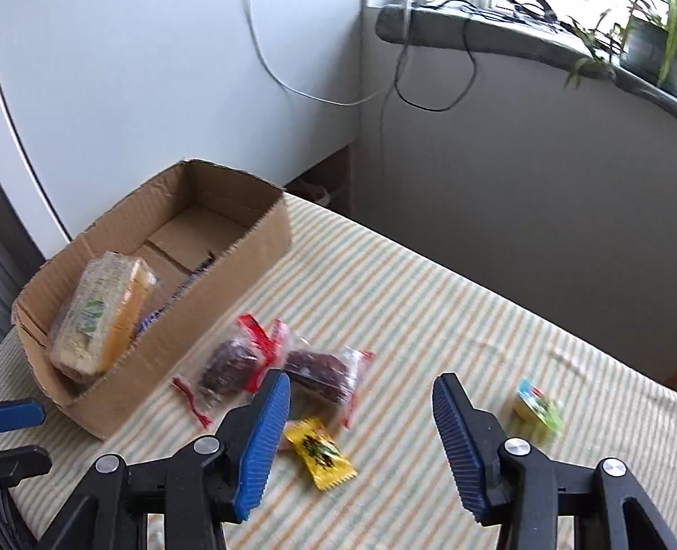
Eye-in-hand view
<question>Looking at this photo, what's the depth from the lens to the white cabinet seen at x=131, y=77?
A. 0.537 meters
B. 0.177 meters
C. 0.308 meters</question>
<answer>C.</answer>
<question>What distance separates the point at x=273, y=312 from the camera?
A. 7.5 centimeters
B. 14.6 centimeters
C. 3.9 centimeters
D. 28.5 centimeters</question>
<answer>D.</answer>
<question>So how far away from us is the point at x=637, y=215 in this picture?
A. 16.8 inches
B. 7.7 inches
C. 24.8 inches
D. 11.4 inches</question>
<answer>A.</answer>
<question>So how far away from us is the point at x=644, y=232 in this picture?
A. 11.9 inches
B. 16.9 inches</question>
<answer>B.</answer>
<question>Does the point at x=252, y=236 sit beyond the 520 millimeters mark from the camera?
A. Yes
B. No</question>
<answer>B.</answer>
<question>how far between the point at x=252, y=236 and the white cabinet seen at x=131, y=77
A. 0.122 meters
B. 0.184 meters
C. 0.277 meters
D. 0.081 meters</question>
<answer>C.</answer>
